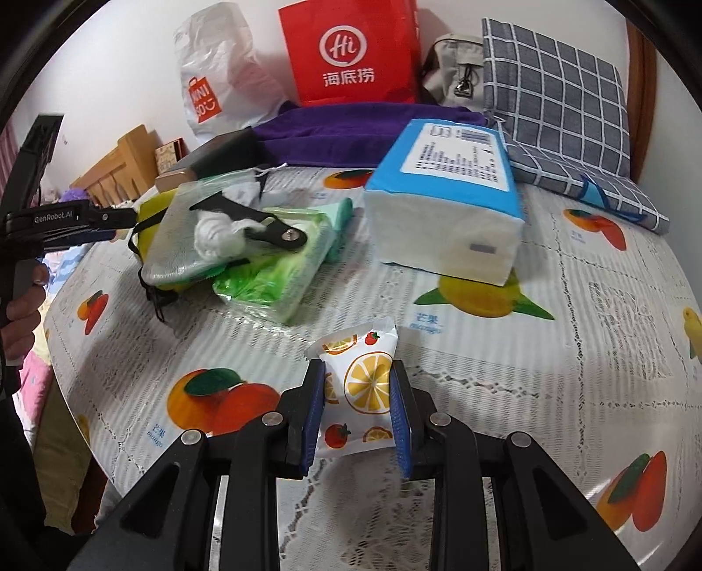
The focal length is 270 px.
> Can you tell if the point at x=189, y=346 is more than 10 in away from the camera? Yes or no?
no
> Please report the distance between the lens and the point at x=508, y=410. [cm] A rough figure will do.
It's 11 cm away.
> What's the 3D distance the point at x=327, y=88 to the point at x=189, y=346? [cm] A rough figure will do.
49 cm or so.
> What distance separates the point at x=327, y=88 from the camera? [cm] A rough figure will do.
Depth: 39 cm.
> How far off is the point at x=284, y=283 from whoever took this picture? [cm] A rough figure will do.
The camera is 15 cm from the point at x=284, y=283.
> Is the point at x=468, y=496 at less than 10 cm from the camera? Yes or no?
yes
